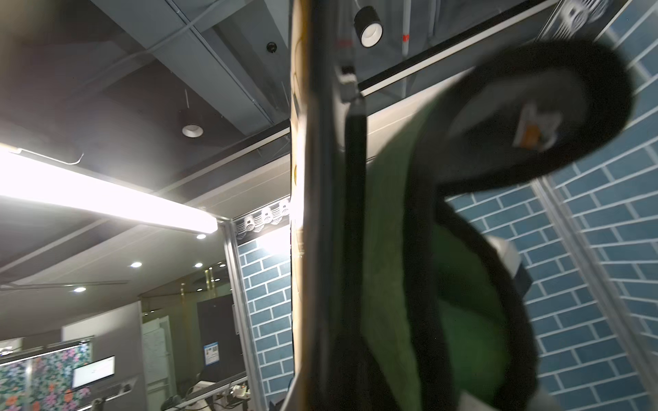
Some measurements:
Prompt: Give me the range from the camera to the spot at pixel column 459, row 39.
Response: 58.8 in

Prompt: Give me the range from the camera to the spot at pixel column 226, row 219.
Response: 34.1 in

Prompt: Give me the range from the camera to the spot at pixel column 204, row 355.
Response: 33.6 in

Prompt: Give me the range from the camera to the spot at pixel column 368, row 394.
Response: 2.5 in

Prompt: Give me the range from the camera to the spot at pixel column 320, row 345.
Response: 2.4 in

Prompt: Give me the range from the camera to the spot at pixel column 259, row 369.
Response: 30.0 in

